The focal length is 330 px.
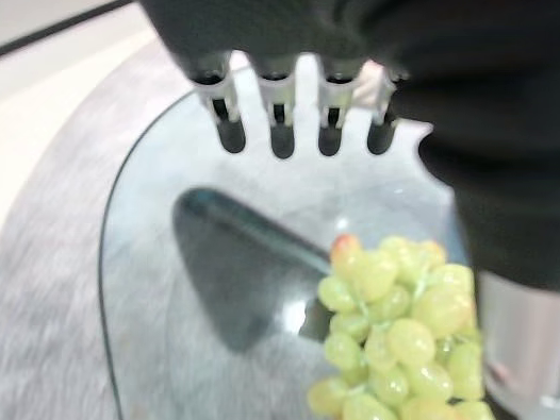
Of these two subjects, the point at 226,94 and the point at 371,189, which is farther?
the point at 371,189

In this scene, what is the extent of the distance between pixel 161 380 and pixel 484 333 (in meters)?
0.20

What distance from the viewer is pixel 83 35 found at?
109.3cm

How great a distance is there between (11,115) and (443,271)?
1.02 metres

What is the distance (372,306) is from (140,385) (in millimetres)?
147

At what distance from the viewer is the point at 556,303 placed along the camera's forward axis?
59 mm

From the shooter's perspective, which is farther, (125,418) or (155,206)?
(155,206)

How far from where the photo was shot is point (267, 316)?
9.70 inches

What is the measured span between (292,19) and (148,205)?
249 mm

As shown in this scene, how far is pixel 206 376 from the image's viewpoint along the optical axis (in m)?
0.22

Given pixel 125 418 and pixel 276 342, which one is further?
pixel 276 342

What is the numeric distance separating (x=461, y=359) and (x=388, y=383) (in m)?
0.05

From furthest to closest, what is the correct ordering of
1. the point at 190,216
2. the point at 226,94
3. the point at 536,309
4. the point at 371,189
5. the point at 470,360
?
the point at 371,189, the point at 190,216, the point at 470,360, the point at 226,94, the point at 536,309

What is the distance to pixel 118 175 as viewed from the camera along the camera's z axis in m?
0.28

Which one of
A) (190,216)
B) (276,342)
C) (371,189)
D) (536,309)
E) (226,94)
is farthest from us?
(371,189)

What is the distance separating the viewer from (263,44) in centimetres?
7.6

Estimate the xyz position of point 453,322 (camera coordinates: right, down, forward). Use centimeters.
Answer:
(9.9, 6.5, 17.9)

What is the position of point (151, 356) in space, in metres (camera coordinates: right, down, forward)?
(-0.081, 0.094, 0.214)

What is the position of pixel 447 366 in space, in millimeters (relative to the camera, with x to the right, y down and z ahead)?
(98, 91, 181)

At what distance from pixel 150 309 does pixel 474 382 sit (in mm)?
210

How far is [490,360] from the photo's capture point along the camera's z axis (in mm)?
79

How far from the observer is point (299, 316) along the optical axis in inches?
9.22

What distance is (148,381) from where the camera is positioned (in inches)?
8.01
